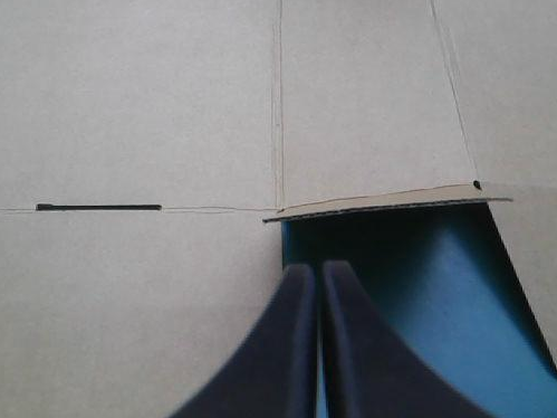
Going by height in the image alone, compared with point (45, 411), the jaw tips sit higher.
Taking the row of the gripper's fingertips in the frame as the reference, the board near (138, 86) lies above it.
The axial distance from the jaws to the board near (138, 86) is 8.2 in.
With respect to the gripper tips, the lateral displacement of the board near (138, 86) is 3.9 in left.
